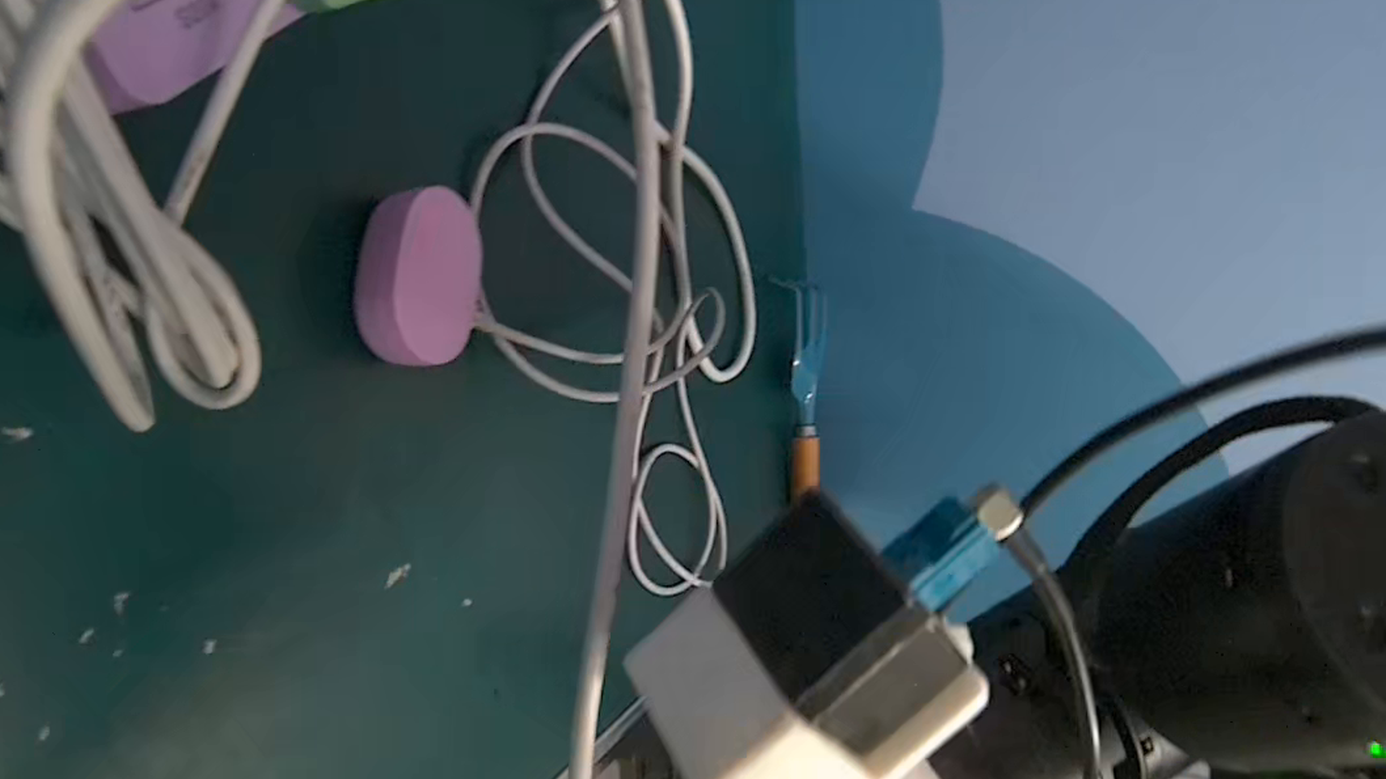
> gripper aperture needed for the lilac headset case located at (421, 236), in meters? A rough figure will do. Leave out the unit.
0.04
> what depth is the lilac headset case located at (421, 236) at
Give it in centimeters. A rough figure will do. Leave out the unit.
30
